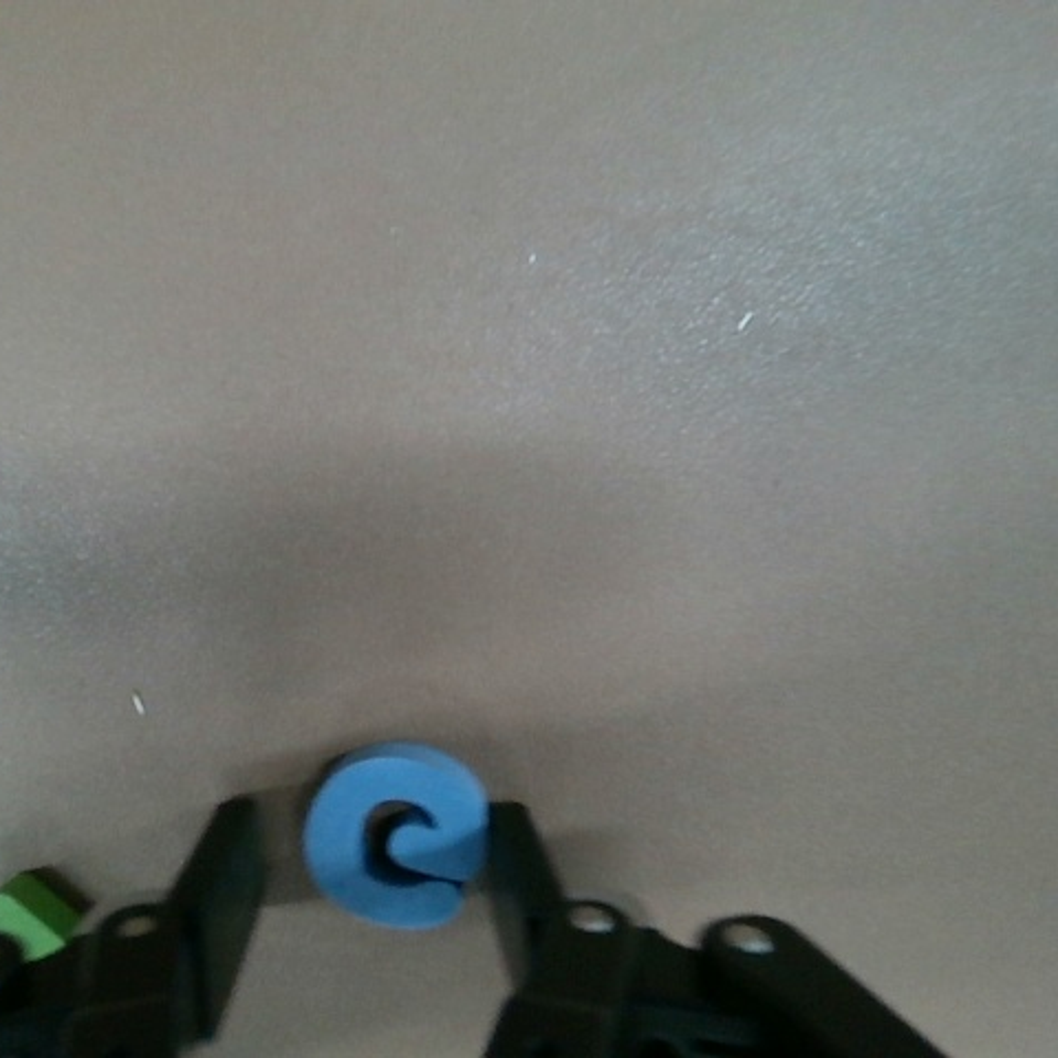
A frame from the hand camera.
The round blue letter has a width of 32 mm.
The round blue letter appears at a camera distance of 148 mm.
